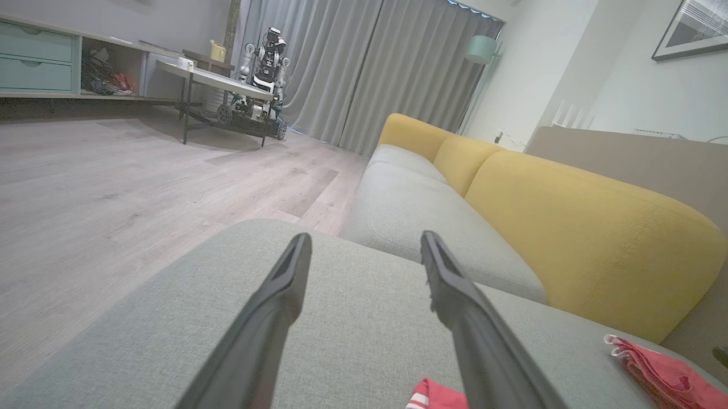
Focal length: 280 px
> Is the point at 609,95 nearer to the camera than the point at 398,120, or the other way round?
Looks like the point at 609,95.
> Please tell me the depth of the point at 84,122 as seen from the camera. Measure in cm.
Roughly 163 cm from the viewpoint.
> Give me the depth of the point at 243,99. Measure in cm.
268 cm.
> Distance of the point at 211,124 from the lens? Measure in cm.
Approximately 224 cm.
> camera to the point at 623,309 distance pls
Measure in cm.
I'd estimate 67 cm.
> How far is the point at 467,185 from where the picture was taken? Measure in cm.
Its depth is about 176 cm.
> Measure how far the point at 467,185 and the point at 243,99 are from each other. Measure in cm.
roughly 223 cm
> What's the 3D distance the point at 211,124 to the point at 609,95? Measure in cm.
Approximately 280 cm.
